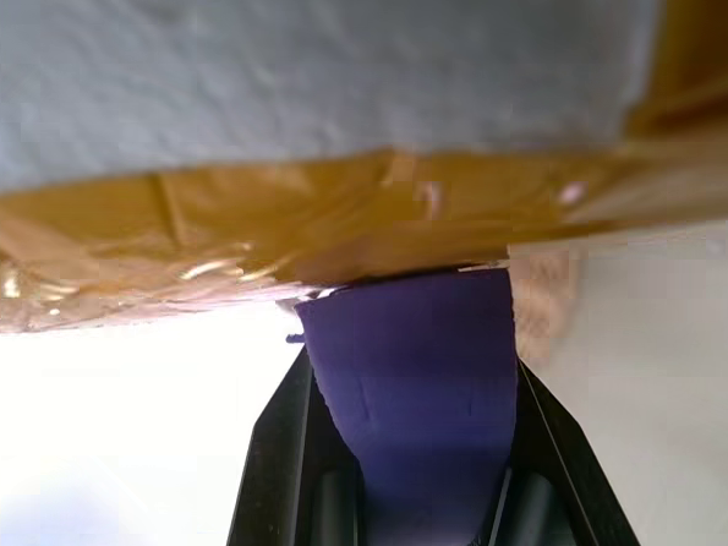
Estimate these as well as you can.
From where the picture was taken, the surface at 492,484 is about 0.065 meters away.
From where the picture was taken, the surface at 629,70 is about 0.048 meters away.
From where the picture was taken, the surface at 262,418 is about 0.066 meters away.
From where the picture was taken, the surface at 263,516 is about 0.056 meters away.
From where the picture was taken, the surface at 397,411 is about 0.061 meters away.
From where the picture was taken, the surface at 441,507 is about 0.066 meters away.
